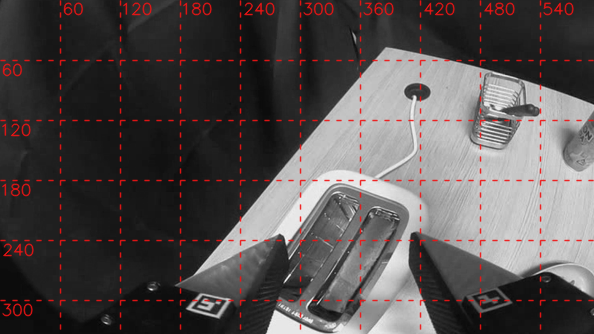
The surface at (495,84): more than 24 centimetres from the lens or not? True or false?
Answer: True
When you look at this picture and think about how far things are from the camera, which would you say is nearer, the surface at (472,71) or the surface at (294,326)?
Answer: surface at (294,326)
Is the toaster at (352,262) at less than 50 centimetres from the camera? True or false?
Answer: True
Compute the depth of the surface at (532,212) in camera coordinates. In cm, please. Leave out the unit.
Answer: 27.9
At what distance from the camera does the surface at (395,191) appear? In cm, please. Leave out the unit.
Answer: 22.1
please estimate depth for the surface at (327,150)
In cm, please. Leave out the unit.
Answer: 49.5
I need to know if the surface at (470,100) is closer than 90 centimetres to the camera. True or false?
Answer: True
